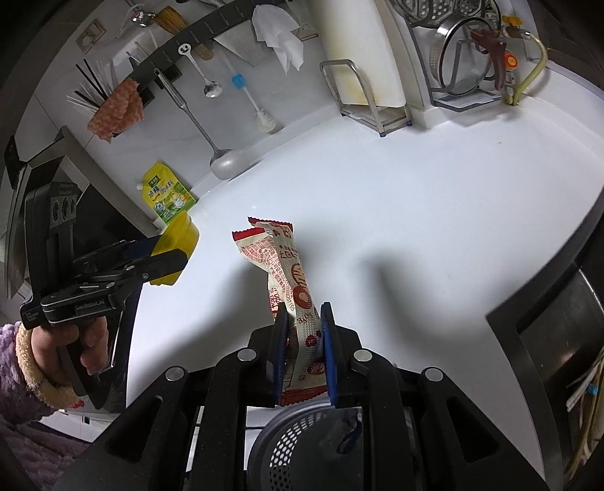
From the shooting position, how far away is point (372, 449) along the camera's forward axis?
40 mm

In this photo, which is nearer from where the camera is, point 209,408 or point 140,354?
point 209,408

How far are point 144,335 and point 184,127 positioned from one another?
1.687ft

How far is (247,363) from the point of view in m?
0.07

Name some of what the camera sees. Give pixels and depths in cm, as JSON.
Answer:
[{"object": "black perforated bin", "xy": [302, 446], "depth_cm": 30.7}, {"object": "red-and-white snack wrapper", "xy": [287, 272], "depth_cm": 11.8}]

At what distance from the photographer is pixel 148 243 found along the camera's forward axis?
0.685 feet

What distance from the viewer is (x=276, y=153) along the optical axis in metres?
0.56

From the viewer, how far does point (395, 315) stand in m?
0.21

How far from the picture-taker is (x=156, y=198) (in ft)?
1.89

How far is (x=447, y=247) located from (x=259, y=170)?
468mm

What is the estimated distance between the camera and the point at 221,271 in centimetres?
36.8

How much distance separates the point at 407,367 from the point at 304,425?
0.694 ft

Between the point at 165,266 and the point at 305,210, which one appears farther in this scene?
the point at 305,210

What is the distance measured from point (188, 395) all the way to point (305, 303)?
65mm

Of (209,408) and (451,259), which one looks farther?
(451,259)

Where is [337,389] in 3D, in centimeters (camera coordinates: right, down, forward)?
(1.1, 4.3, 6.6)

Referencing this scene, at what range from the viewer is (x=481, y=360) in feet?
0.46

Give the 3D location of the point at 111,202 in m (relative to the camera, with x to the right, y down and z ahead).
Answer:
(-0.555, -0.162, 0.487)
